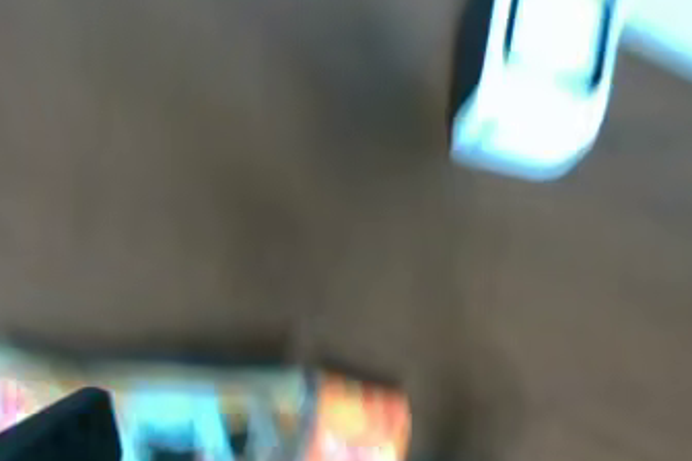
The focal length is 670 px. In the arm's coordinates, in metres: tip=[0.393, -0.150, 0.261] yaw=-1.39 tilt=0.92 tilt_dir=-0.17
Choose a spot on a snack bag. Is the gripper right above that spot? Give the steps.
Snack bag: at (145, 437)
Where the gripper would land: (197, 451)
Error right in the image: about -0.021 m
Error up in the image: about 0.005 m
Image right, in the arm's axes = (cos(yaw), sin(yaw)) = (cos(-1.39), sin(-1.39)) = (0.180, -0.984)
Image up, in the arm's axes = (-sin(yaw), cos(yaw)) = (0.984, 0.180)
Move = error right * image right + error up * image up = -0.021 * (0.180, -0.984) + 0.005 * (0.984, 0.180) = (0.001, 0.022) m
Target = tip + move = (0.393, -0.150) + (0.001, 0.022) = (0.394, -0.128) m
Distance to move = sqrt(0.001^2 + 0.022^2) = 0.022 m
Lined up (within 0.02 m)? 0.022 >= 0.02, so no
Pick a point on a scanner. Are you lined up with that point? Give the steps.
Scanner: at (542, 54)
Where the gripper would land: (197, 451)
Error right in the image: about 0.172 m
Error up in the image: about 0.230 m
Image right, in the arm's axes = (cos(yaw), sin(yaw)) = (cos(-1.39), sin(-1.39)) = (0.180, -0.984)
Image up, in the arm's axes = (-sin(yaw), cos(yaw)) = (0.984, 0.180)
Move = error right * image right + error up * image up = 0.172 * (0.180, -0.984) + 0.230 * (0.984, 0.180) = (0.257, -0.128) m
Target = tip + move = (0.393, -0.150) + (0.257, -0.128) = (0.650, -0.278) m
Distance to move = sqrt(0.257^2 + (-0.128)^2) = 0.287 m
Lined up (within 0.02 m)? 0.287 >= 0.02, so no
